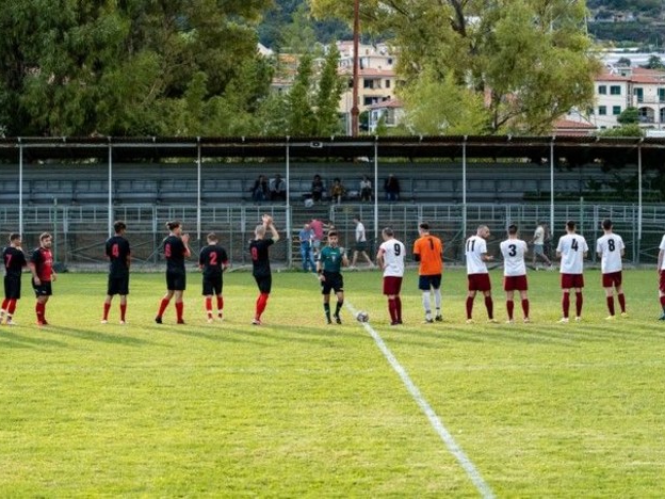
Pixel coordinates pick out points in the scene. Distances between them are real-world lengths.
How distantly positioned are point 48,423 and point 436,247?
1267cm

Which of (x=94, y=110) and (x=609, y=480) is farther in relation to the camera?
(x=94, y=110)

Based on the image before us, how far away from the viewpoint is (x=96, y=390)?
17.3m

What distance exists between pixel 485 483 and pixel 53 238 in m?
39.8

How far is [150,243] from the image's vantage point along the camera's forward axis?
5112 cm

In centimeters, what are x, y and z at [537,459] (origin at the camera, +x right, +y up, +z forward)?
(182, -186, 1286)

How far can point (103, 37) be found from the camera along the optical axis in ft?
198

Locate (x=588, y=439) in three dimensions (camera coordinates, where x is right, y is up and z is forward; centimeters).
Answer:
(244, -181, 1382)

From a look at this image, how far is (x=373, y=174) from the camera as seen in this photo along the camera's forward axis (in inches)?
2301

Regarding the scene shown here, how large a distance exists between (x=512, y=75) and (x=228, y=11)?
14.8 m

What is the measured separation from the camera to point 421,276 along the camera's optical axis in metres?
26.1

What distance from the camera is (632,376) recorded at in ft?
59.8

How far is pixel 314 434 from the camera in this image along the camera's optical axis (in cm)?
1416

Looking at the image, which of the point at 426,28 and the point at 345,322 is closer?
the point at 345,322

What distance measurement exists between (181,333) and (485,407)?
979cm

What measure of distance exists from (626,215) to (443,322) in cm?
2810

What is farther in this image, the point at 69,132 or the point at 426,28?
the point at 426,28

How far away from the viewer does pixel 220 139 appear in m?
49.2

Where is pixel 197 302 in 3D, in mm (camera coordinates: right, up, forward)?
(-3007, -1177, 32283)

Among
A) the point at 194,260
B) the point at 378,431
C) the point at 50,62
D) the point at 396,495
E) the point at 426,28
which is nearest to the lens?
the point at 396,495

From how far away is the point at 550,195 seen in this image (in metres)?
55.5

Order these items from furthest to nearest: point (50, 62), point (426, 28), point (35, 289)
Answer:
point (426, 28) > point (50, 62) > point (35, 289)

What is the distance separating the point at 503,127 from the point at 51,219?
33385 mm
